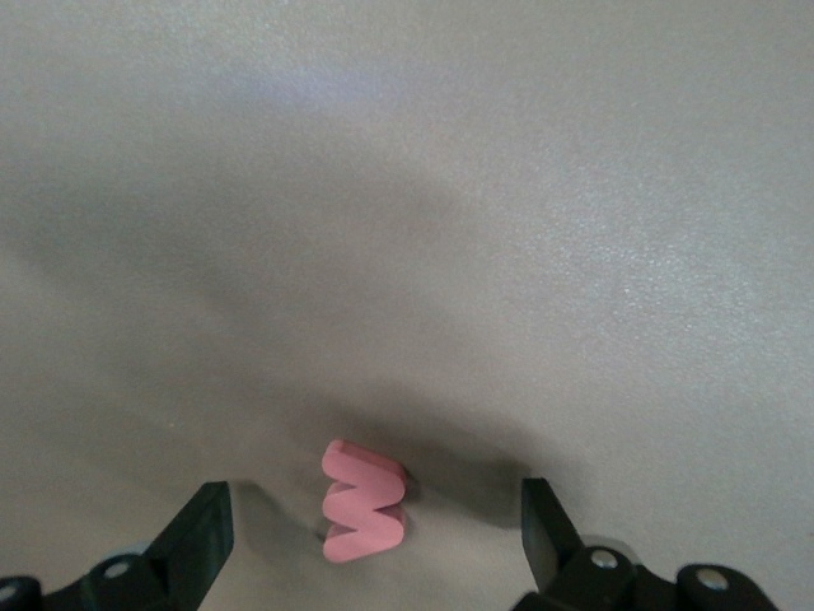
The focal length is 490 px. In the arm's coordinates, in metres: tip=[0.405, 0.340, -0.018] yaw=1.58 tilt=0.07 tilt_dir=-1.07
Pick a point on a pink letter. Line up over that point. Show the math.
Pink letter: pixel (363, 504)
Where the gripper would land: (377, 486)
Gap right in the image ≈ -0.002 m
Gap up in the image ≈ 0.005 m (measured in the arm's xy plane; from this camera angle, the point appears below the landing spot)
Image right, in the arm's axes = (cos(yaw), sin(yaw)) = (cos(1.58), sin(1.58)) = (-0.009, 1.000)
Image up, in the arm's axes = (-sin(yaw), cos(yaw)) = (-1.000, -0.009)
Move = gap right × image right + gap up × image up = -0.002 × (-0.009, 1.000) + 0.005 × (-1.000, -0.009) = (-0.005, -0.002) m
New position = tip + move = (0.405, 0.340) + (-0.005, -0.002) = (0.400, 0.338) m
Length of the move = √((-0.005)² + (-0.002)²) = 0.005 m
Lined up before the move (within 0.02 m)? 0.005 < 0.02, so yes
